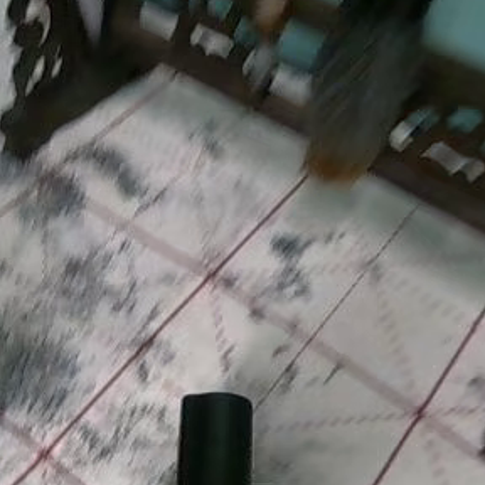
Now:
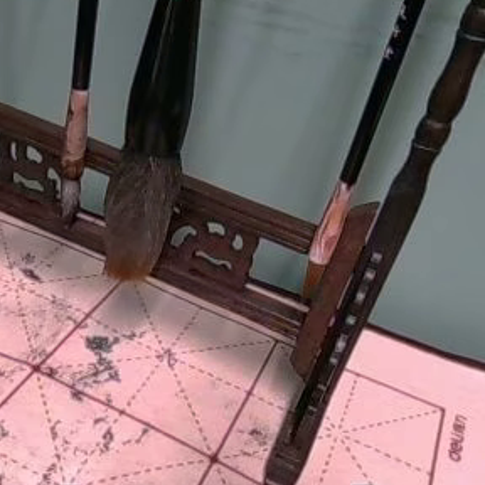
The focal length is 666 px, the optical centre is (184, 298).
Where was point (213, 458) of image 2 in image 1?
[418, 413]
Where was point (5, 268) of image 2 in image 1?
[183, 140]
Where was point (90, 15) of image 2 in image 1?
out of view
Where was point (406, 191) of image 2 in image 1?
out of view
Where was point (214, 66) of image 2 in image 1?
out of view
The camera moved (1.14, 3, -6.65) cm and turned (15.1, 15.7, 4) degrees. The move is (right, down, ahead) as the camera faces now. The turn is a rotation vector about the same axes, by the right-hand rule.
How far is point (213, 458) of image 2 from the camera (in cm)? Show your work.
Same point in image 1: (418, 413)
Lens distortion: small
Corrected for the turn = (418, 413) rotated by (-15.1, -15.7, -4) degrees = (250, 584)
Parallax in y = 584 - 458 = 126 px
Pixels from centre = 584 - 298 = 286 px
Depth = (focal length × move down - pixels from centre × move ahead) / parallax = (666 × 3 - 286 × (-6.65)) / 126 = (1998 - (-1901.9)) / 126 = 3899.9 / 126 = 31.0 cm
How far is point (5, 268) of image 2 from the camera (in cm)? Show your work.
Same point in image 1: (183, 140)
Lens distortion: small
Corrected for the turn = (183, 140) rotated by (-15.1, -15.7, -4) degrees = (-8, 324)
Parallax in y = 324 - 268 = 56 px
Pixels from centre = 324 - 298 = 26 px
Depth = (focal length × move down - pixels from centre × move ahead) / parallax = (666 × 3 - 26 × (-6.65)) / 56 = (1998 - (-172.9)) / 56 = 2170.9 / 56 = 38.8 cm
